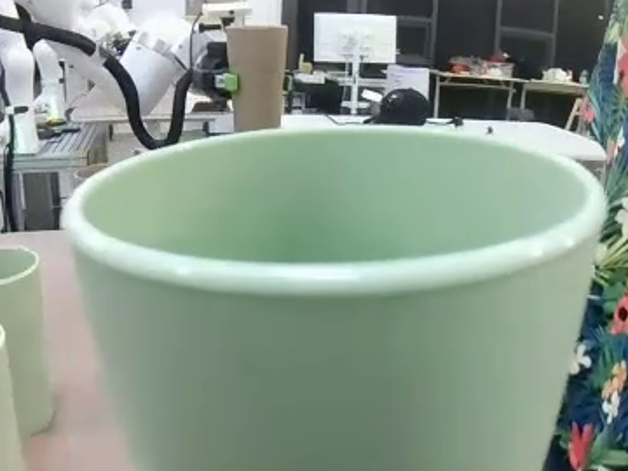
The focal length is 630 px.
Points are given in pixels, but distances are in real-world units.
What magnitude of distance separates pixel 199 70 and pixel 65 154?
1536mm

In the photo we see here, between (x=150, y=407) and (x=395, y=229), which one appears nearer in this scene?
(x=150, y=407)

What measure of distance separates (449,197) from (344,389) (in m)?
0.061

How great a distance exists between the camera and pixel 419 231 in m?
0.118

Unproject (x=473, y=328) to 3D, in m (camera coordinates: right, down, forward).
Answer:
(0.016, 0.009, 0.061)

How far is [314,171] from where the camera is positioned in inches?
4.78

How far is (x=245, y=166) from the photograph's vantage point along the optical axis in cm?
11.7

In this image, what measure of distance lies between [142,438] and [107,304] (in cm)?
2.1

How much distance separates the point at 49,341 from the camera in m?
0.685

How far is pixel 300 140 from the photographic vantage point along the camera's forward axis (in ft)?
0.394

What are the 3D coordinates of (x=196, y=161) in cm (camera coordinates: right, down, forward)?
(-2.1, -1.4, 11.2)

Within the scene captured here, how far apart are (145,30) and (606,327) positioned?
784mm

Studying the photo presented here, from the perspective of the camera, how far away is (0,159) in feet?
7.031

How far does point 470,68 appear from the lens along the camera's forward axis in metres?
6.521

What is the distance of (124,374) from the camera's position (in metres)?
0.071

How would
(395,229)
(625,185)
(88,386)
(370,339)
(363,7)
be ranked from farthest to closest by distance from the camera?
(363,7) → (88,386) → (625,185) → (395,229) → (370,339)

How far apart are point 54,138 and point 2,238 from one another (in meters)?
1.678

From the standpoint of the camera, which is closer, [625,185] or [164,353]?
[164,353]

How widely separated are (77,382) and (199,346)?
2.009 ft

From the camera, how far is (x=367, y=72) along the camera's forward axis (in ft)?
17.715

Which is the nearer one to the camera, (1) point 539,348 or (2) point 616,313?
(1) point 539,348

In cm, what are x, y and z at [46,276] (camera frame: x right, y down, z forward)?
(-39.3, 5.9, 85.6)

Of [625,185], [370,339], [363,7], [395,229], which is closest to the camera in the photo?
[370,339]
